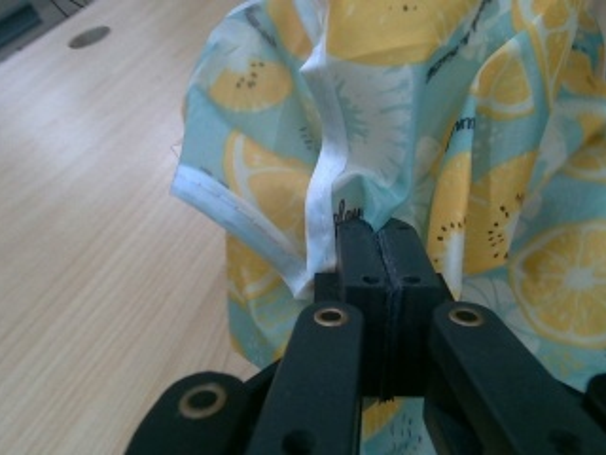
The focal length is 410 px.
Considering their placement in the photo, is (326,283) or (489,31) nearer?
(326,283)

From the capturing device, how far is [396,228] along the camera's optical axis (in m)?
0.11

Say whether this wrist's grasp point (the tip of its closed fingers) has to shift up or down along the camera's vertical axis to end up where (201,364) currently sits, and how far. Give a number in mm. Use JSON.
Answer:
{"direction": "down", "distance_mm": 55}

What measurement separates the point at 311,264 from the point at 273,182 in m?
0.03

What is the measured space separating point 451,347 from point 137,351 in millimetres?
179

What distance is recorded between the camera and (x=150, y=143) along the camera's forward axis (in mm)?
315

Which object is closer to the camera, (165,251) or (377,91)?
(377,91)

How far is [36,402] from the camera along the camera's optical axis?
0.655ft

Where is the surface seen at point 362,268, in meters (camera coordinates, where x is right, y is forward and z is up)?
(0.013, 0.087, -0.009)

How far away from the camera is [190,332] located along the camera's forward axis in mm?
203

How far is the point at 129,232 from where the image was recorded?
259 mm

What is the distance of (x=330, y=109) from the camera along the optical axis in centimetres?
11.0

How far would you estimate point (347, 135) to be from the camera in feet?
0.37

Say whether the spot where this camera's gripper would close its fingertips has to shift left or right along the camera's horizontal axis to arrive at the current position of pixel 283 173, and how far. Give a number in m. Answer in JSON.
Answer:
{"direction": "left", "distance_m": 0.023}

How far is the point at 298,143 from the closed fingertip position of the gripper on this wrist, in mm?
41

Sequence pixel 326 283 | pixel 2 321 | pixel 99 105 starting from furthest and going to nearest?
pixel 99 105 > pixel 2 321 > pixel 326 283

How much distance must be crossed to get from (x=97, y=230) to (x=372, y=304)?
235 mm

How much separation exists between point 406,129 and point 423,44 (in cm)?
2.2

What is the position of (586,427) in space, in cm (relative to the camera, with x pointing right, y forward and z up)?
(3.4, 4.7, -2.4)

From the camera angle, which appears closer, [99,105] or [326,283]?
[326,283]

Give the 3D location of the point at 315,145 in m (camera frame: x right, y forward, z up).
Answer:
(0.004, 0.129, 0.026)

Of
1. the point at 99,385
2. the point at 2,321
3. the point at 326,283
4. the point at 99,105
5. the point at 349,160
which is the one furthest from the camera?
the point at 99,105

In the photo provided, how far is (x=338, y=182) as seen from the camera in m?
0.11

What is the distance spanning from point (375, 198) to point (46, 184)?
0.955 feet

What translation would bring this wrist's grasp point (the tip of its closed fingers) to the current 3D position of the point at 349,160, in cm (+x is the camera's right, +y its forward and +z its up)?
(-0.4, 0.3, 2.6)

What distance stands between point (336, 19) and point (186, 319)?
6.18 inches

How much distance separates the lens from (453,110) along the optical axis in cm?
12.4
